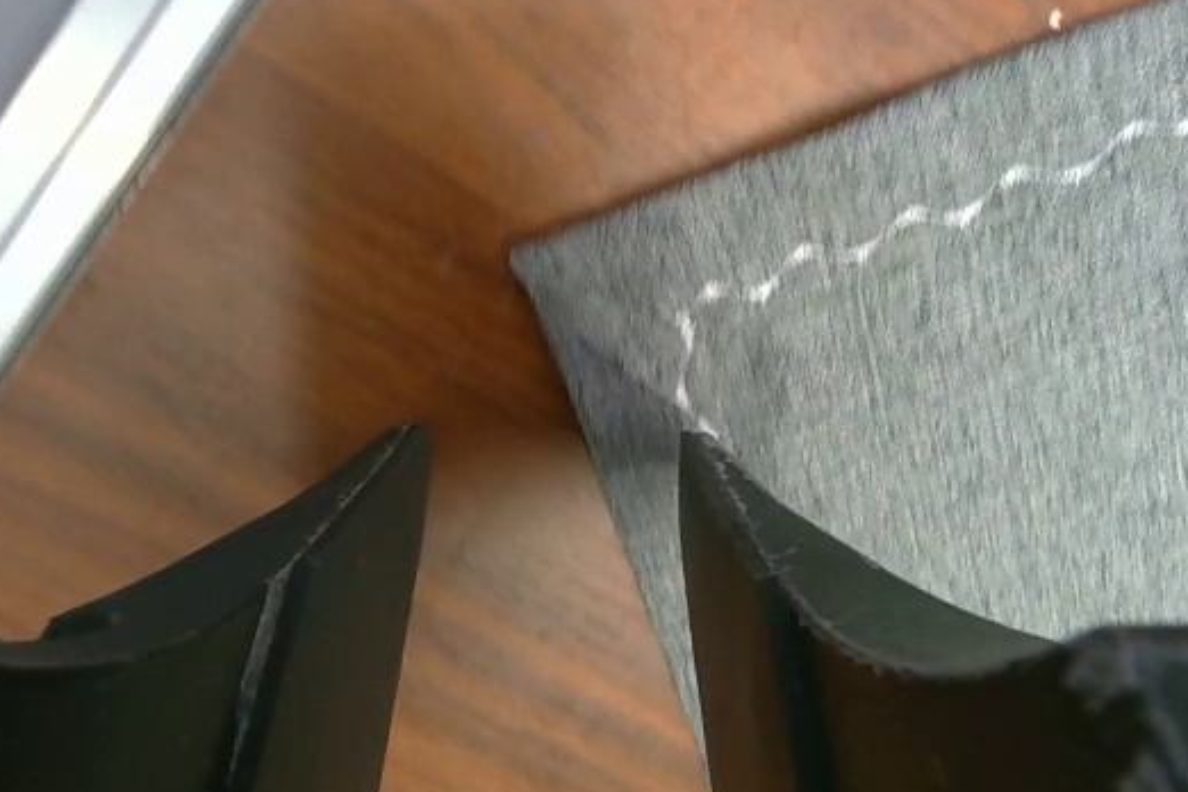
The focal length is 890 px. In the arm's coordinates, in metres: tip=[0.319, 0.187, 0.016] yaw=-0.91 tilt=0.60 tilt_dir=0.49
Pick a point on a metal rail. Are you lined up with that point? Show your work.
Metal rail: pixel (130, 48)
Going straight down, the gripper lands at: (548, 440)
Offset right in the picture ≈ -0.061 m
Offset up in the picture ≈ 0.064 m
Picture right, in the arm's axes = (cos(yaw), sin(yaw)) = (cos(-0.91), sin(-0.91)) = (0.614, -0.790)
Picture up, in the arm's axes = (-sin(yaw), cos(yaw)) = (0.790, 0.614)
Move = offset right · picture right + offset up · picture up = -0.061 · (0.614, -0.790) + 0.064 · (0.790, 0.614) = (0.013, 0.087) m
New position = tip + move = (0.319, 0.187) + (0.013, 0.087) = (0.332, 0.274) m
Length of the move = √(0.013² + 0.087²) = 0.088 m
Lined up (within 0.02 m)? 0.088 ≥ 0.02, so no
